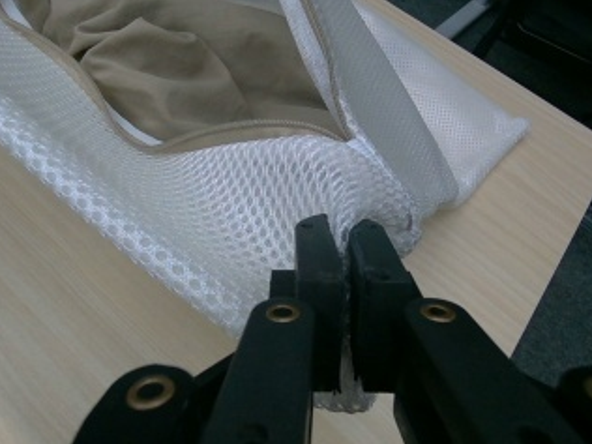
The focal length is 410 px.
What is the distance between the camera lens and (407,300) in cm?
7.6

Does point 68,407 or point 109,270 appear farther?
point 109,270

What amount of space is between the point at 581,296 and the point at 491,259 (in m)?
0.92

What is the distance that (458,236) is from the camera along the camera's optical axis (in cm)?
35.6

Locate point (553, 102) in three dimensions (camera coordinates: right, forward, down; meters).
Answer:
(0.877, 1.369, -0.408)

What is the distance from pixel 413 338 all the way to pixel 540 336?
111.9 centimetres

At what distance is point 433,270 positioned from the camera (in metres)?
0.34

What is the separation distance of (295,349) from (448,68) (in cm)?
44.9

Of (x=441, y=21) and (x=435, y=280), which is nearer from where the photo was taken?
(x=435, y=280)

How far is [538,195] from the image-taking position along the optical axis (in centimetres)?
38.8

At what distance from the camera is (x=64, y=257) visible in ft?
0.99

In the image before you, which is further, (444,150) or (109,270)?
(444,150)

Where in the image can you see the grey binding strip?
(375, 90)

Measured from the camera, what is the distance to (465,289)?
33.5 cm

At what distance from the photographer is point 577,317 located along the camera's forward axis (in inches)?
40.10

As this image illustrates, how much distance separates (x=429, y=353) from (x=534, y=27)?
105.9 centimetres

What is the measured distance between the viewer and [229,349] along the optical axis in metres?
0.29

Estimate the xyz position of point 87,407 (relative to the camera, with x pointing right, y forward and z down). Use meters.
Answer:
(-0.134, 0.260, 0.119)
